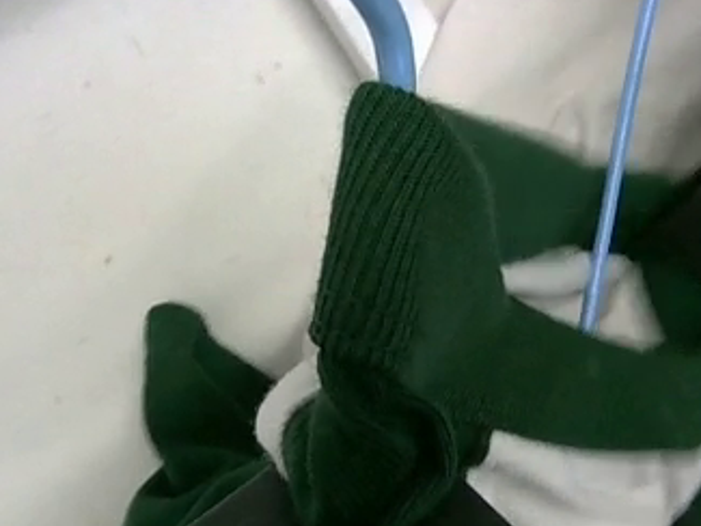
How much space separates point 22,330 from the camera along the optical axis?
31.9 centimetres

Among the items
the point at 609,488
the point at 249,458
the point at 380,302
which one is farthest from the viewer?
the point at 249,458

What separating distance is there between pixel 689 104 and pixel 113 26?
0.203 metres

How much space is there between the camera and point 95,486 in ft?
1.038

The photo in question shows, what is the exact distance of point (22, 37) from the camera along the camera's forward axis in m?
0.320

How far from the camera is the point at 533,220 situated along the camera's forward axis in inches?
9.18

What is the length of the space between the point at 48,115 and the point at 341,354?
0.266 metres

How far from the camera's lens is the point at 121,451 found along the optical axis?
0.316 meters

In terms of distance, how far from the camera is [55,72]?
0.319m

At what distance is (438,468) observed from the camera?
10.0cm

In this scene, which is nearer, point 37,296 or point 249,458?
point 249,458

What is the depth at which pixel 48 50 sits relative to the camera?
319 mm

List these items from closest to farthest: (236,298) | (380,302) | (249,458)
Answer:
1. (380,302)
2. (249,458)
3. (236,298)

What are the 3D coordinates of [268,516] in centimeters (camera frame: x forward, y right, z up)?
(9.1, -0.9, -2.8)

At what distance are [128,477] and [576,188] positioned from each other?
0.195 metres

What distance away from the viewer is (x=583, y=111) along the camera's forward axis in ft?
0.953

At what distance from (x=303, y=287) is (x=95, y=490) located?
0.109 meters

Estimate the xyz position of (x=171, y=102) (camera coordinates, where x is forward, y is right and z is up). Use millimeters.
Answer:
(316, -65, 58)

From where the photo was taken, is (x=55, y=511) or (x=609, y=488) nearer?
(x=609, y=488)

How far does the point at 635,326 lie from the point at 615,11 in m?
0.119

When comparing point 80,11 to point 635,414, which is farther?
point 80,11

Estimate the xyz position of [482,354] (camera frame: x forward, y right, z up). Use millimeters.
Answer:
(144, 23, -16)
